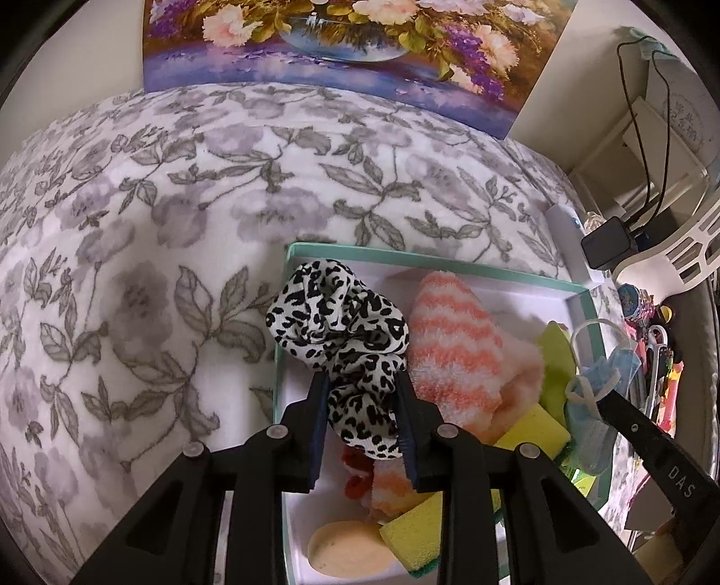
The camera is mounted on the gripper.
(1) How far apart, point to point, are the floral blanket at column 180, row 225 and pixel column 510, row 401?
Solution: About 0.25 meters apart.
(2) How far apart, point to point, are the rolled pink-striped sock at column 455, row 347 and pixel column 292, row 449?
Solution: About 0.08 meters apart.
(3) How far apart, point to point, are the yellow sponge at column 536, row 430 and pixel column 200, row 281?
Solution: About 0.20 meters apart.
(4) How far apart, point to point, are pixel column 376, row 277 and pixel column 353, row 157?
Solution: About 0.13 meters apart.
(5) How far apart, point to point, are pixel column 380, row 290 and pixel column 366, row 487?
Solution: About 0.12 meters apart.
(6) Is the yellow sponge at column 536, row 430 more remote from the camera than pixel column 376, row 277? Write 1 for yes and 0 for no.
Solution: 0
